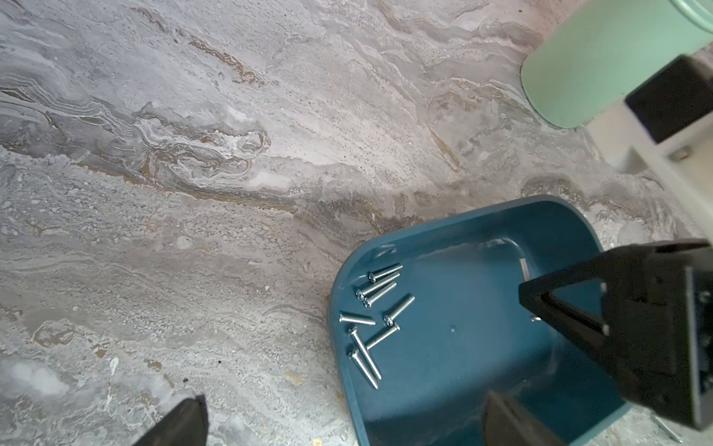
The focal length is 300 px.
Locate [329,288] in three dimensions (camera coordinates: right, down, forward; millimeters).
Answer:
(-23, 51, 248)

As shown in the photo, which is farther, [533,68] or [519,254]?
[533,68]

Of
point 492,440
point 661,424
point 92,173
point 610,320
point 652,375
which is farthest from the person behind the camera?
point 661,424

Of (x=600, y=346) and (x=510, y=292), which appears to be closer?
(x=600, y=346)

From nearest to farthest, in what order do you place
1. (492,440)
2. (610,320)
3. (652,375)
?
1. (492,440)
2. (652,375)
3. (610,320)

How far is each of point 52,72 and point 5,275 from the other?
0.474 ft

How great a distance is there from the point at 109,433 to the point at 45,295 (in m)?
0.094

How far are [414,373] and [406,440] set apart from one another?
4.5cm

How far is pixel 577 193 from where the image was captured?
36.3cm

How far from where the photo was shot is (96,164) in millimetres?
219

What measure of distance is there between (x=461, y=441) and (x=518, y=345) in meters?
0.097

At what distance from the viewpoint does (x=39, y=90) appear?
0.723 feet

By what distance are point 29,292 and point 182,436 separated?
201 mm

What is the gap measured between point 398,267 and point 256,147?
0.156 m

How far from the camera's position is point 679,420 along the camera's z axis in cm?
13.8

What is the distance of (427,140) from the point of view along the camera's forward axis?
317 mm

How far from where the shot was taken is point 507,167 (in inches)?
13.44

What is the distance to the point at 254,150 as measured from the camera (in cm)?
25.9

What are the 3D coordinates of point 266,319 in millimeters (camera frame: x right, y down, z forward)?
(-69, 69, 226)

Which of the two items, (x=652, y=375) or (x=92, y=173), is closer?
(x=652, y=375)

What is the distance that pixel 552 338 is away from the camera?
0.970 ft

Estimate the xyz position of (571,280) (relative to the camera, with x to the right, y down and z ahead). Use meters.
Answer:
(0.133, 0.034, 0.193)

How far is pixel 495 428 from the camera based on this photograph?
8.7 cm
